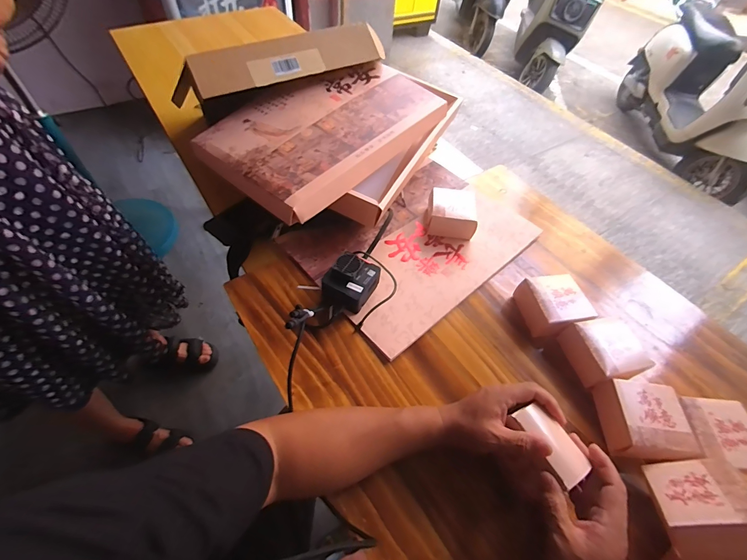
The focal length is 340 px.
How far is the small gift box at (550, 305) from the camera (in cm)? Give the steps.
Opposite edges: (520, 314), (581, 289)
Actual size ≈ 10.6 cm
Size in pixels = √((581 - 520)² + (314 - 289)²) = 66 px
Depth = focal length · actual size / size in pixels = 340 · 10.6 / 66 = 54.6 cm
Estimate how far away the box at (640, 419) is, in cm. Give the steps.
Opposite edges: (591, 389), (702, 455)
Actual size ≈ 17.1 cm
Size in pixels = √((702 - 591)² + (455 - 389)²) = 129 px
Depth = focal length · actual size / size in pixels = 340 · 17.1 / 129 = 45.1 cm
